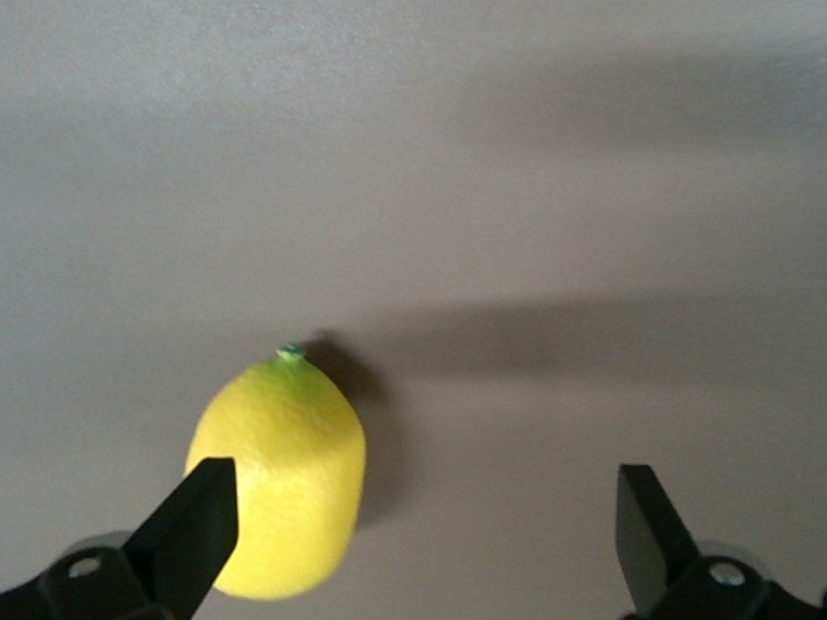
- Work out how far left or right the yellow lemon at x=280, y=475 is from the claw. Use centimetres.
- Left by 5.0 cm
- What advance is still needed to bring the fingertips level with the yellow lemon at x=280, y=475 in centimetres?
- Approximately 4.2 cm
